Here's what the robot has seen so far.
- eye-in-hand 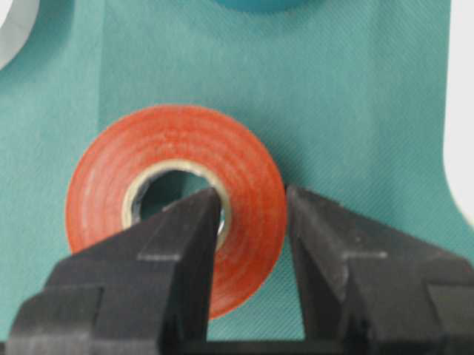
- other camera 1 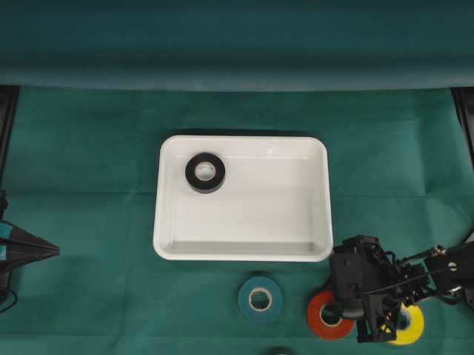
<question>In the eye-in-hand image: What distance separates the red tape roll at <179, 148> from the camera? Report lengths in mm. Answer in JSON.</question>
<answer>{"result_mm": 159}</answer>
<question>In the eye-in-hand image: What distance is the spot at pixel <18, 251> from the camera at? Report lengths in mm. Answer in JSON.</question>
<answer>{"result_mm": 182}</answer>
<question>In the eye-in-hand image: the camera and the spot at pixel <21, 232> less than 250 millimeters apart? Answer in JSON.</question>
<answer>{"result": true}</answer>
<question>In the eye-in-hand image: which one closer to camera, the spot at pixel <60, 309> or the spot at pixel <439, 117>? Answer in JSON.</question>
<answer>{"result": "spot at pixel <60, 309>"}</answer>
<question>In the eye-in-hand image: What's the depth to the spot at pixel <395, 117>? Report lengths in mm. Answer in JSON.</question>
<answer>{"result_mm": 180}</answer>
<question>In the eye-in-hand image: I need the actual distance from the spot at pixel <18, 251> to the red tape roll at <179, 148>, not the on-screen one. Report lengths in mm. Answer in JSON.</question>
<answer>{"result_mm": 77}</answer>
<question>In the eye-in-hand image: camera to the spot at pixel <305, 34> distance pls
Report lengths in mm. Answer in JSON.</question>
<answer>{"result_mm": 181}</answer>
